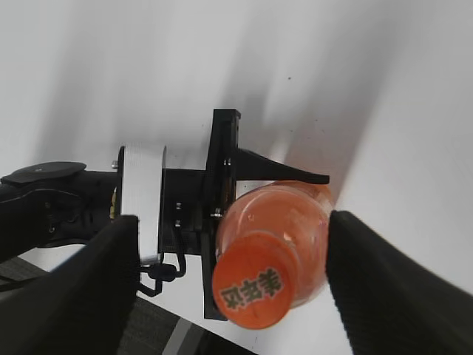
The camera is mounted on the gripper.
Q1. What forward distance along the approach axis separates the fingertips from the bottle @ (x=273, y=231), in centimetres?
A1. 2.4 centimetres

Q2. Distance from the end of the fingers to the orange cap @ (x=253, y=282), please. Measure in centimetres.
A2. 1.8 centimetres

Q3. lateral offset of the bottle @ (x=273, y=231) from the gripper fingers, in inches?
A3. right by 0.6 inches

